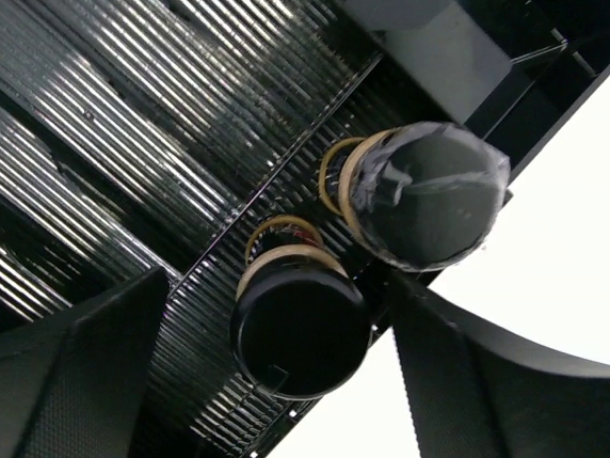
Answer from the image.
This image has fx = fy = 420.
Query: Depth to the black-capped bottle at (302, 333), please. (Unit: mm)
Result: It's about 112 mm away.
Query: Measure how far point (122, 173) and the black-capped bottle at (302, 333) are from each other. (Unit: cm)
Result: Close to 13.6 cm.
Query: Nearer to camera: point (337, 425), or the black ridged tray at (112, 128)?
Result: That would be the black ridged tray at (112, 128).
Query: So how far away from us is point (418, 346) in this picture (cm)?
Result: I'd estimate 11.5 cm.
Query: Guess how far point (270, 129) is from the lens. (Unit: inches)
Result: Roughly 8.0 in from the viewpoint.
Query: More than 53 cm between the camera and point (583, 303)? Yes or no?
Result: No
